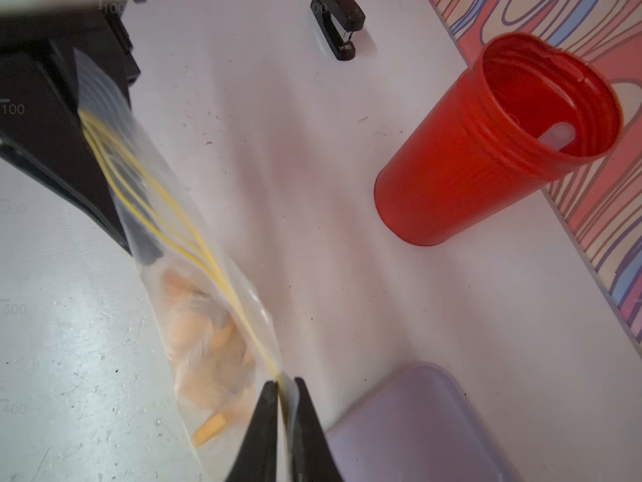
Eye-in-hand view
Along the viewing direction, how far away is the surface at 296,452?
Around 6.9 cm
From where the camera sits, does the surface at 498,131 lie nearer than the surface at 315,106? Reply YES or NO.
YES
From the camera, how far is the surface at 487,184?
Around 22.2 cm
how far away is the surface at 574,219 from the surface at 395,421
Around 35.0 cm
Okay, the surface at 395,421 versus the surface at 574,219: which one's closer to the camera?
The surface at 395,421
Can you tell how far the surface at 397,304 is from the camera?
Around 30.0 cm
